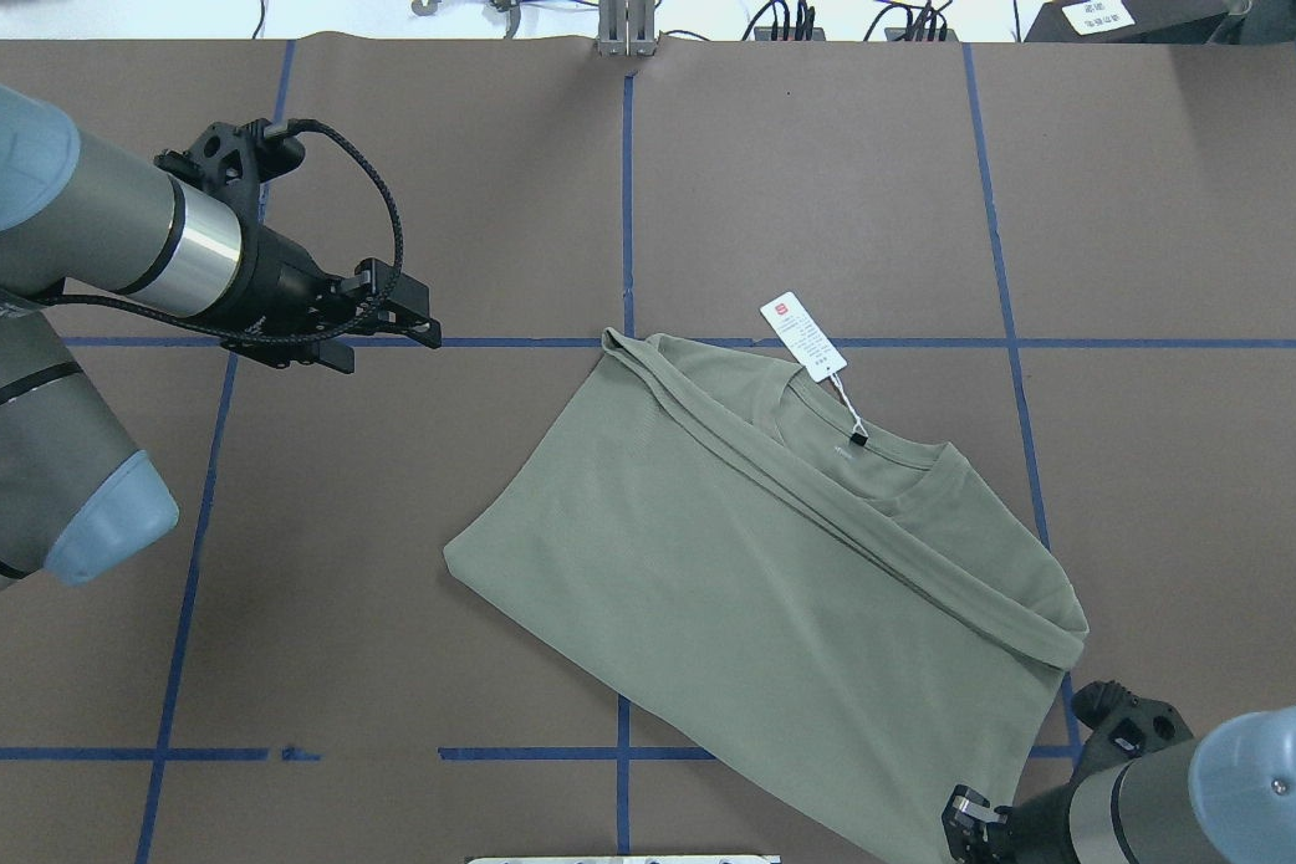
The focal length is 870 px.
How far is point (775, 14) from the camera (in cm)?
115.3
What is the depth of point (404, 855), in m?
0.728
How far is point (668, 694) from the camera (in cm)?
75.8
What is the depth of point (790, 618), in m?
0.789
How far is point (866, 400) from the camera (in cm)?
87.9
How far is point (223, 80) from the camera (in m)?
1.018
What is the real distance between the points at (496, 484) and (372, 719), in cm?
23.9
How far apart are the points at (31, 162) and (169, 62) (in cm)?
74.9
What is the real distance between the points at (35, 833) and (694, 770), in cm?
55.6
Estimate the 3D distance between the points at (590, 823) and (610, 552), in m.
0.232
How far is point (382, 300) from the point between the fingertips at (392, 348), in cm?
11.5
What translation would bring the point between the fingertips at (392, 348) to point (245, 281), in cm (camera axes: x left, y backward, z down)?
3.9, 16.7, -2.1
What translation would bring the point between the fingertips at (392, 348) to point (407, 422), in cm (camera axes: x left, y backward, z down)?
3.7, -17.6, 5.3
